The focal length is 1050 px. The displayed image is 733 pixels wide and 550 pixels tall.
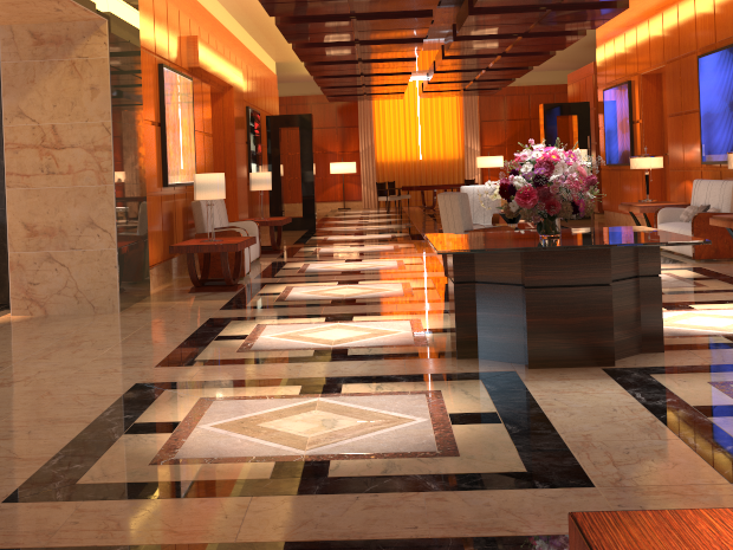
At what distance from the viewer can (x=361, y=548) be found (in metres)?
3.54

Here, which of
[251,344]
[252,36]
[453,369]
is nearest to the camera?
[453,369]

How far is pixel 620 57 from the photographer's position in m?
18.5

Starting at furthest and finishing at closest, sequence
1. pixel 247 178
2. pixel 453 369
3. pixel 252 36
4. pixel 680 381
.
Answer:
pixel 252 36
pixel 247 178
pixel 453 369
pixel 680 381

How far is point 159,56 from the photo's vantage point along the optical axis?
12167mm

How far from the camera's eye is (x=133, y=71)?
10.5m

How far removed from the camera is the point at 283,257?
15.5 meters

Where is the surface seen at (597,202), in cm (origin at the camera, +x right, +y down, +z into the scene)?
(534, -168, 2437)

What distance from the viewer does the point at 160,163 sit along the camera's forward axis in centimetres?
1202

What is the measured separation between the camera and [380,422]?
5.22 meters

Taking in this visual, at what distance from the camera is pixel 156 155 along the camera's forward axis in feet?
38.8

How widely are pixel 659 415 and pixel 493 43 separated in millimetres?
13057

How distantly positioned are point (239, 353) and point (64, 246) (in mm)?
3186

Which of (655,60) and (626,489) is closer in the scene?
(626,489)

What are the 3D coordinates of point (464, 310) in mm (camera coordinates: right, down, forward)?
(623, 222, 6800)

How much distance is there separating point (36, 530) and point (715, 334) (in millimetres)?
5148

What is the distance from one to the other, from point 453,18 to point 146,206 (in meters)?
11.1

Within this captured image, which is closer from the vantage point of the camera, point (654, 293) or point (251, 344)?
point (654, 293)

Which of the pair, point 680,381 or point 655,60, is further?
point 655,60

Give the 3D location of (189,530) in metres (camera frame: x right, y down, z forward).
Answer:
(-0.62, 0.89, 3.76)

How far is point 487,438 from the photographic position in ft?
16.0

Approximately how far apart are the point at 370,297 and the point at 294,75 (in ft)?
71.5

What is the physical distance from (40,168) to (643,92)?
11.0 metres
